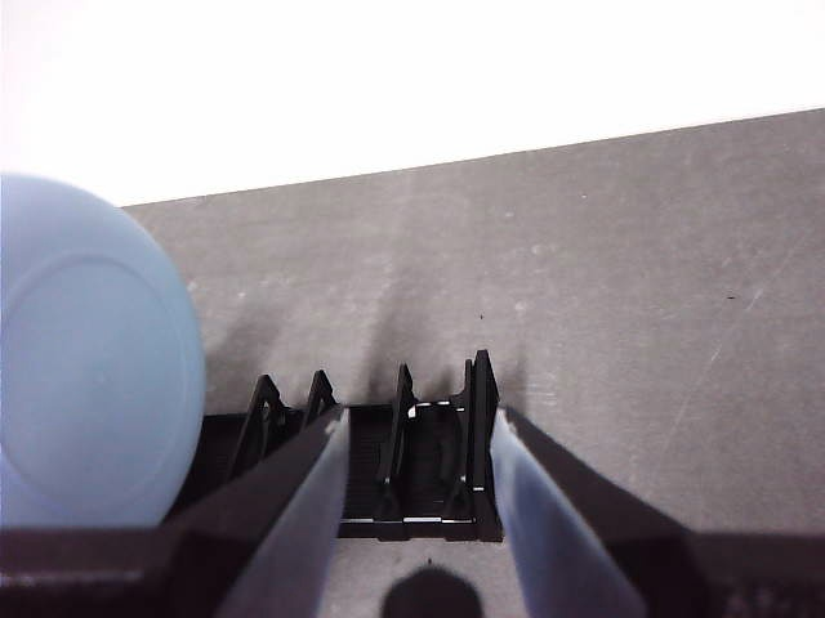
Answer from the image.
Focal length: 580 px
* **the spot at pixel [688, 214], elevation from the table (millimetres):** 0
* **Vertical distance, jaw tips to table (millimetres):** 315
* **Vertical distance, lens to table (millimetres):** 427
